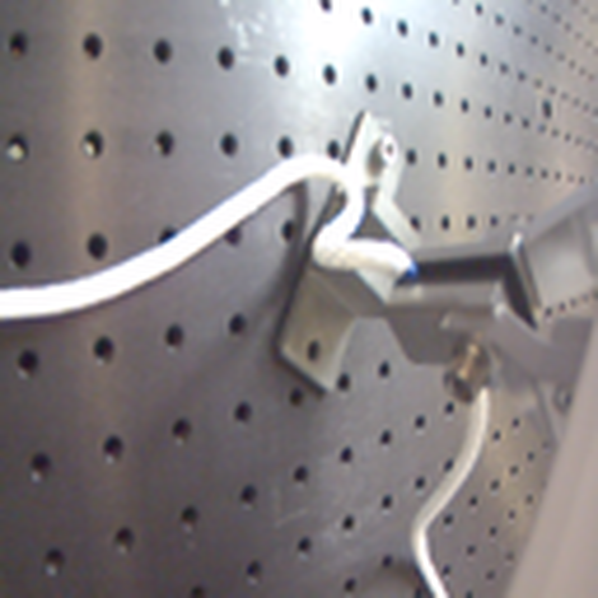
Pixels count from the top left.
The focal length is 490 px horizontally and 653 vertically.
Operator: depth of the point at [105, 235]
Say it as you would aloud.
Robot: Six inches
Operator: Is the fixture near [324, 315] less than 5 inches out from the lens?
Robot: No
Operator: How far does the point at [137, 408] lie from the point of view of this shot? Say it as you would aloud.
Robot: Six inches
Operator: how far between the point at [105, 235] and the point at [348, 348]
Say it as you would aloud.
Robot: Four inches
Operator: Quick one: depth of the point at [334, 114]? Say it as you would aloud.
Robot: Eight inches
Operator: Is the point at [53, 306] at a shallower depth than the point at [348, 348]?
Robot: Yes
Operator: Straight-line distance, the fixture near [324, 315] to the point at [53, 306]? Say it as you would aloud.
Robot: Four inches
